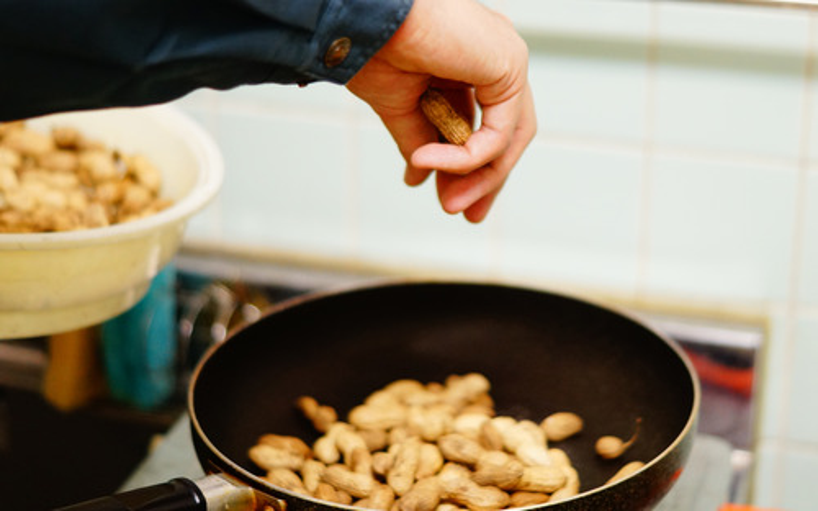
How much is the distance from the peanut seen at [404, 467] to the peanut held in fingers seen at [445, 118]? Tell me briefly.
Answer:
My estimate is 21.4cm.
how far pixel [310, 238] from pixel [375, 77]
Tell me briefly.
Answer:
38.7cm
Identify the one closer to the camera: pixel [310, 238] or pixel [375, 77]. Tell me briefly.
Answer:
Pixel [375, 77], by the look of it.
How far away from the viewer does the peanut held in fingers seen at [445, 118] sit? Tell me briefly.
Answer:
Around 91.5cm.
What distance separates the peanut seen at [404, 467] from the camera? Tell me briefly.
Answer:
Roughly 97.5cm.
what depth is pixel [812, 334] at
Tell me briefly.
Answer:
Roughly 116.9cm from the viewpoint.
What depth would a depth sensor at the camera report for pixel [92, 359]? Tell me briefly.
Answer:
125.9cm.
